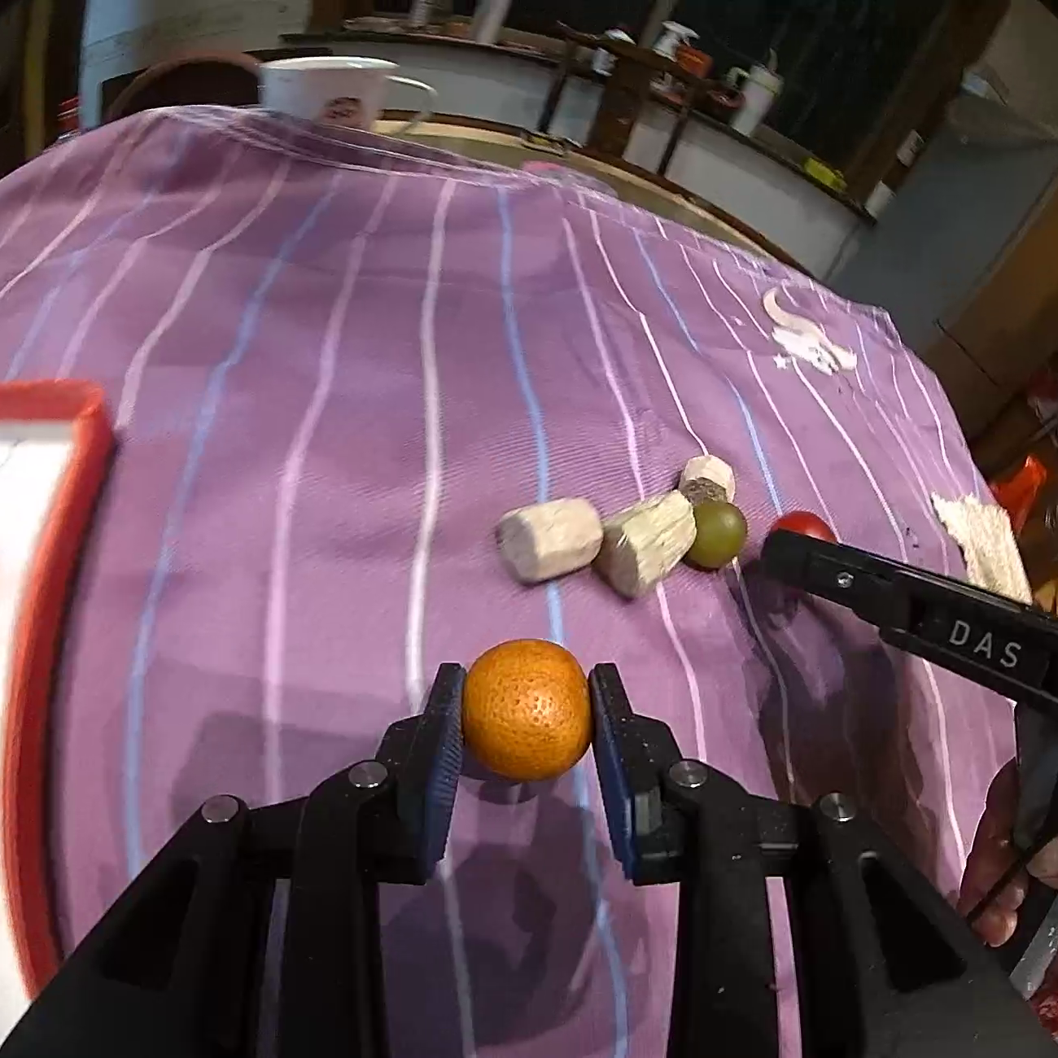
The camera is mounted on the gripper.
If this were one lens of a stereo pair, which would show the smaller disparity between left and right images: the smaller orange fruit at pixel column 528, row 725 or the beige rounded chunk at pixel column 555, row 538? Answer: The beige rounded chunk
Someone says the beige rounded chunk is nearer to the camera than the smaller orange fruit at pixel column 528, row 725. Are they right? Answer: No
